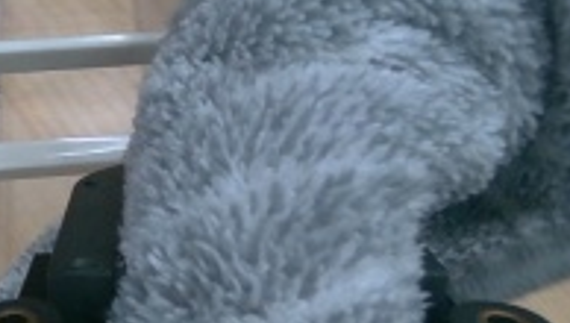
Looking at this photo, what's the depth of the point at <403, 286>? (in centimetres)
7.5 cm
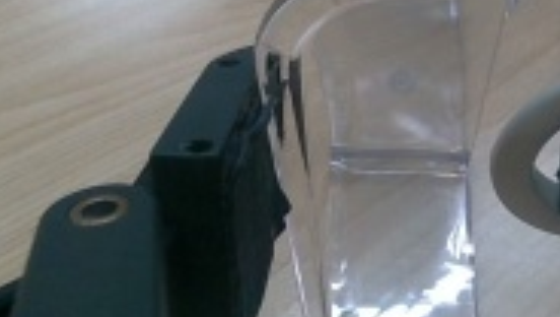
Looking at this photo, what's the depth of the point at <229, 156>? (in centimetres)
8.3 cm
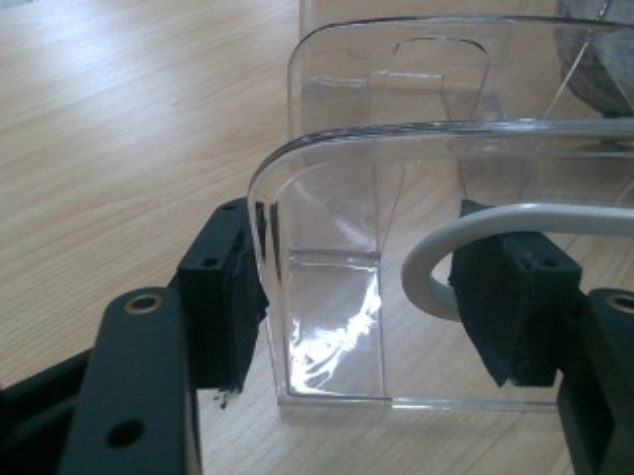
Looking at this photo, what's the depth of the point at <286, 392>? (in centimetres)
18.7 cm
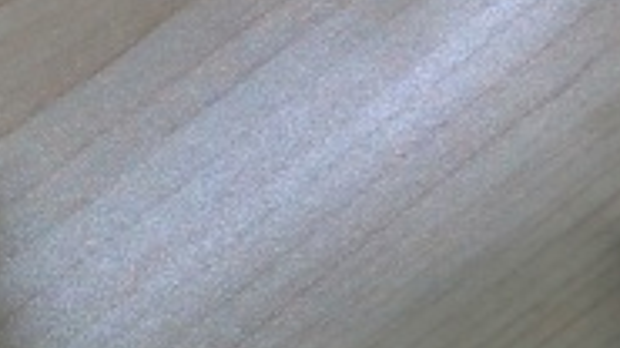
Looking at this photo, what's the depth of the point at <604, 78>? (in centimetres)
11.1 cm
